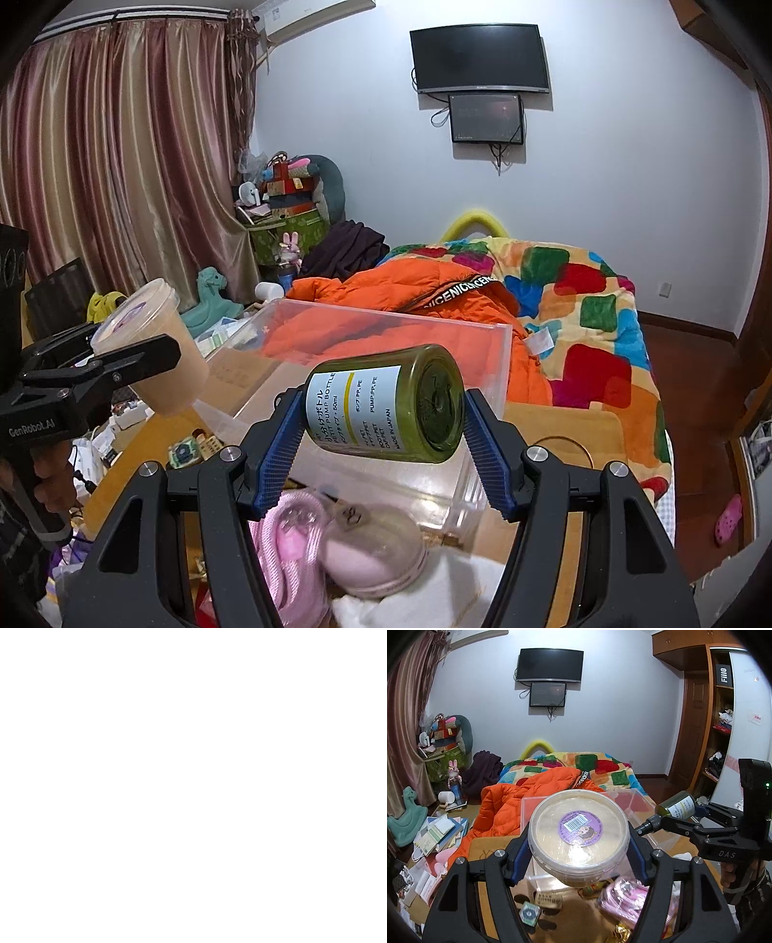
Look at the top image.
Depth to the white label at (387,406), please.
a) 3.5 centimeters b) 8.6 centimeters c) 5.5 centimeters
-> b
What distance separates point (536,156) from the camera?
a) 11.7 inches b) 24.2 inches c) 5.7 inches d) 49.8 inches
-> d
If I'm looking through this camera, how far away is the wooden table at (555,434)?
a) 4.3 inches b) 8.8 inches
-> b
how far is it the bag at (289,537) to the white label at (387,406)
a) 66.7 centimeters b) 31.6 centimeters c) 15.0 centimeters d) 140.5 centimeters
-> c
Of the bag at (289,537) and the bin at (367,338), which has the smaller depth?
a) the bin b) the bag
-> b
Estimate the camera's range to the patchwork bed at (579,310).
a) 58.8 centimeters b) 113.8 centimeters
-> a
